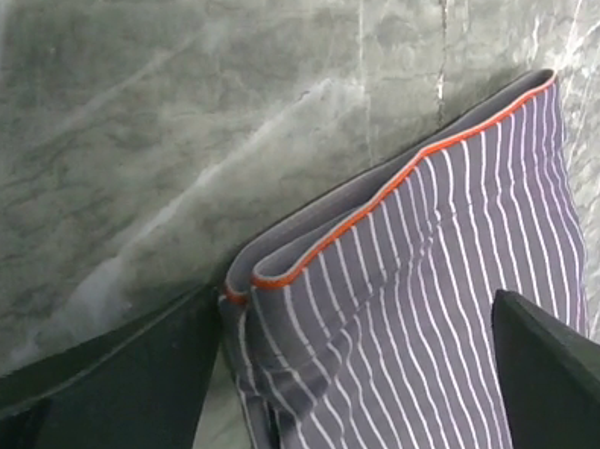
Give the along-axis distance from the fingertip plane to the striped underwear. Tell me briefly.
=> Roughly 13 mm.
